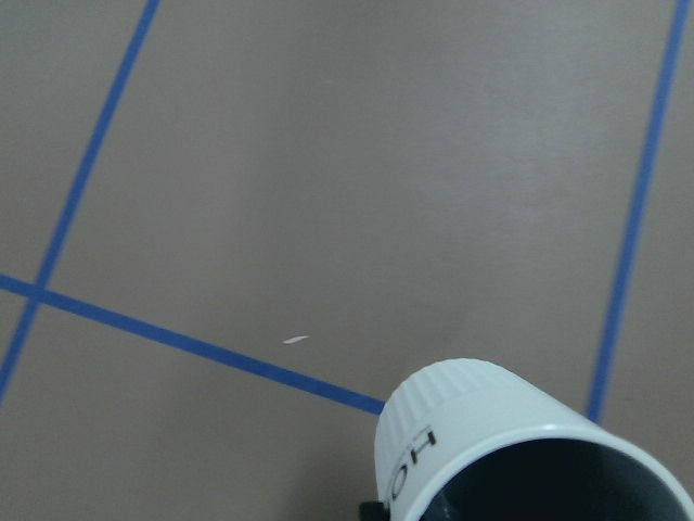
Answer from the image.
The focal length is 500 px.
the spot at (261, 456) z-depth:
33.4 cm
distance from the spot at (261, 456) to the spot at (446, 420):
21.8 cm
distance from camera to the spot at (320, 296):
35.1 cm
the spot at (356, 173) → the spot at (409, 163) length:
4.0 cm
true distance the spot at (554, 216) to the spot at (320, 296):
17.5 cm
nearer the camera, the spot at (356, 173) or the spot at (446, 420):
the spot at (446, 420)
estimated depth of the spot at (554, 216):
35.6 cm
the spot at (598, 106) depth estimate:
37.0 cm
